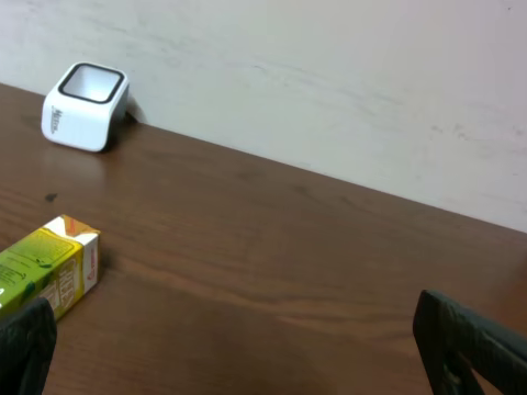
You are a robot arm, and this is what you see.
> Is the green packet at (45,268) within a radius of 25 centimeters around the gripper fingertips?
yes
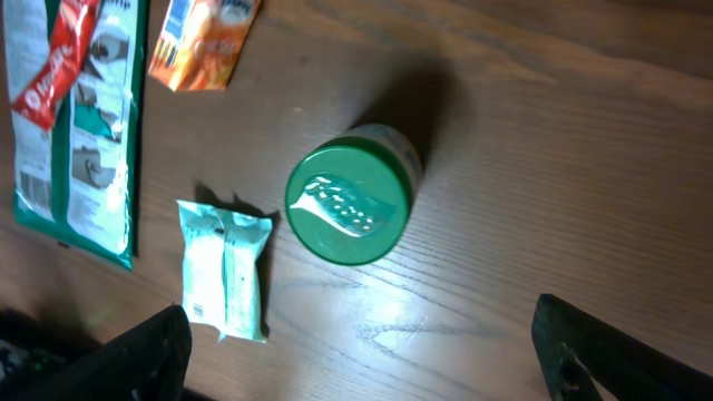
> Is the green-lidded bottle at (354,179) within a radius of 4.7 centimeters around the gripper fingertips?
no
